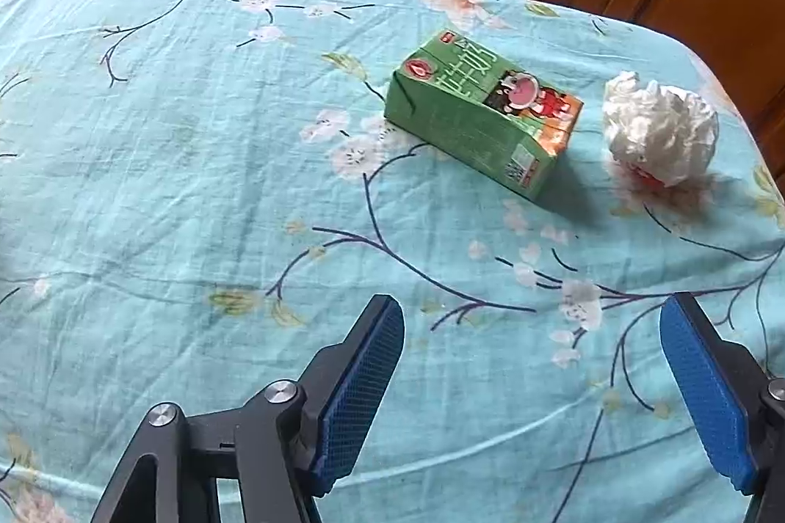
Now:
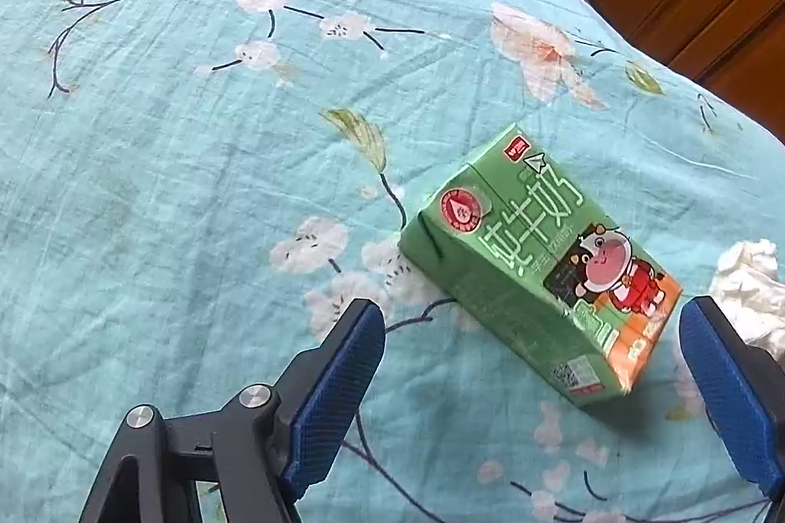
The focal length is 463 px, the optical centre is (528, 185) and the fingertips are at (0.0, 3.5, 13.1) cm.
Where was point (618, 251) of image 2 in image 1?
[529, 85]
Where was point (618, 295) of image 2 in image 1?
[535, 110]
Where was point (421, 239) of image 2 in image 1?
[398, 96]
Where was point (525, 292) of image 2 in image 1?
[471, 105]
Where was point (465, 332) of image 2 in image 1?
[440, 161]
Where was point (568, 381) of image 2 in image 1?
[516, 174]
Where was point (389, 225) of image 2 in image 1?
[376, 108]
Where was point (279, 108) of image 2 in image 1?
[288, 58]
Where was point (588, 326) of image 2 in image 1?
[518, 125]
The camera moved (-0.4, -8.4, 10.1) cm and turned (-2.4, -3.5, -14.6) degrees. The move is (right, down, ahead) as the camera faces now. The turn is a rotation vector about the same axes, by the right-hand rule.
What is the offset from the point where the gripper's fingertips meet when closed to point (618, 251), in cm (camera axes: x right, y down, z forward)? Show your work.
Same point in image 1: (529, 85)
Lens distortion: small
Without the rotation = (529, 85) rotated by (2.4, 3.5, 14.6) degrees = (585, 71)
Disparity in y = 71 - 251 = -180 px
Pixels from centre = 71 - 185 = -114 px
Depth = (focal length · move down - pixels from centre · move ahead) / disparity = (463 · (-8.4) - (-114) · 10.1) / (-180) = (-3889.2 - (-1151.4)) / (-180) = -2737.8 / (-180) = 15.2 cm
Right of the camera = (x - centre x) · depth / focal length = (618 - 528) · 15.2 / 463 = 3.0 cm
Down from the camera = (y - centre y) · depth / focal length = (251 - 185) · 15.2 / 463 = 2.2 cm
From the fingertips = (right, down, depth) - fingertips = (3.0, 2.2, 15.2) - (0.0, 3.5, 13.1) = (3.0, -1.3, 2.1) cm
Would the fingertips close on that exact spot? no
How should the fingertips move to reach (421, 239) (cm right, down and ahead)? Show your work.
Same point in image 1: (398, 96)
Lens distortion: small
Without the rotation = (398, 96) rotated by (2.4, 3.5, 14.6) degrees = (455, 51)
Disparity in y = 51 - 239 = -188 px
Pixels from centre = 51 - 185 = -134 px
Depth = (focal length · move down - pixels from centre · move ahead) / disparity = (463 · (-8.4) - (-134) · 10.1) / (-188) = (-3889.2 - (-1353.4)) / (-188) = -2535.8 / (-188) = 13.5 cm
Right of the camera = (x - centre x) · depth / focal length = (421 - 528) · 13.5 / 463 = -3.1 cm
Down from the camera = (y - centre y) · depth / focal length = (239 - 185) · 13.5 / 463 = 1.6 cm
From the fingertips = (right, down, depth) - fingertips = (-3.1, 1.6, 13.5) - (0.0, 3.5, 13.1) = (-3.1, -1.9, 0.4) cm
Would the fingertips close on that exact spot? maybe
